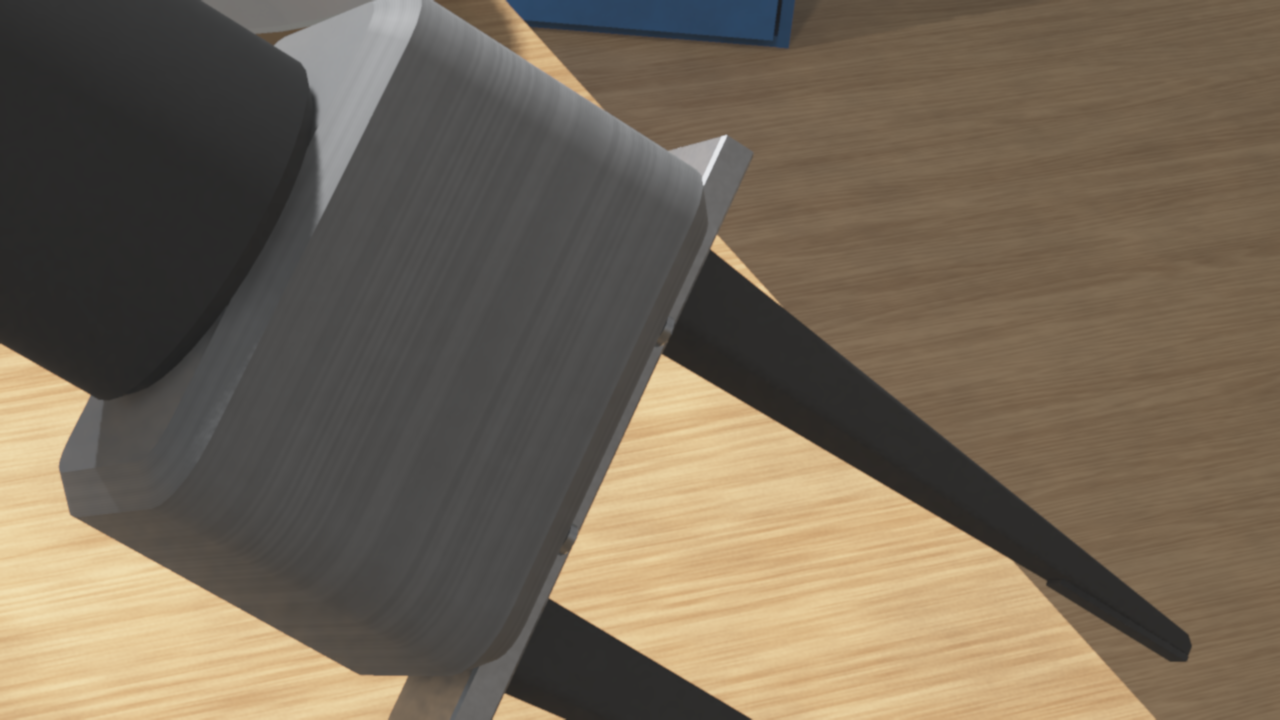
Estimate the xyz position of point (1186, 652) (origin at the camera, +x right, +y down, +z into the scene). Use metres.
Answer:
(0.088, 0.047, 0.591)

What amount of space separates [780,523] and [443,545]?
37.0cm

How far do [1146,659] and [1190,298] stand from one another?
1.544 ft

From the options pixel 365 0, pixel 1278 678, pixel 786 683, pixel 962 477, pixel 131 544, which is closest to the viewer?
pixel 131 544

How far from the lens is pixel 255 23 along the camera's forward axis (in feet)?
3.455

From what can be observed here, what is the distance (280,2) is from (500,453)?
1.878 feet

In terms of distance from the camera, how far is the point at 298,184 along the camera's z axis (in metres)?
0.505

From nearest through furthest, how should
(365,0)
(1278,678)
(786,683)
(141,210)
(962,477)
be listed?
(141,210), (962,477), (786,683), (365,0), (1278,678)

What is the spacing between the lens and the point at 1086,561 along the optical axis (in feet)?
1.906

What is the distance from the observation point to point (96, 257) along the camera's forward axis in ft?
1.612

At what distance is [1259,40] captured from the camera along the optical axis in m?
3.141

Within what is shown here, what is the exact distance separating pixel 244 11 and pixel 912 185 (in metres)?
1.837

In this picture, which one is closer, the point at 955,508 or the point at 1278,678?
the point at 955,508

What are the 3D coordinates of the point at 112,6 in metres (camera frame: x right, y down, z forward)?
(-0.071, -0.047, 0.493)

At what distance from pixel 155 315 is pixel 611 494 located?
1.262ft

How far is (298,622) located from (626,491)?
0.351 metres

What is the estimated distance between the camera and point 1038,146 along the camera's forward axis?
2940mm

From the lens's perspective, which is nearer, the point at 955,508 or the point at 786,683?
the point at 955,508

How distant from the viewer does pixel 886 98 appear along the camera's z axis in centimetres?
298.5

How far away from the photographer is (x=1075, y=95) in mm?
3022

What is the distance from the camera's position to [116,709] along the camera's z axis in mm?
787

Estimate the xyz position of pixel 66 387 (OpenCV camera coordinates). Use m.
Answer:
(-0.139, 0.007, 0.891)
